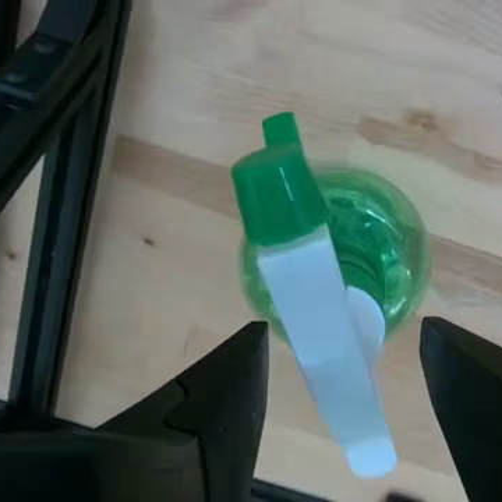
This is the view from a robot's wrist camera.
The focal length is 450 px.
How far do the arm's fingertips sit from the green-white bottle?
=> Approx. 2.0 cm.
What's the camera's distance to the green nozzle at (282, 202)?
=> Approx. 7.9 cm.
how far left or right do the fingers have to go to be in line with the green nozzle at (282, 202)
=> Left by 1.3 cm.
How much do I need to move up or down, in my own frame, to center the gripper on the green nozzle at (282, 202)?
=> Up by 3.7 cm.
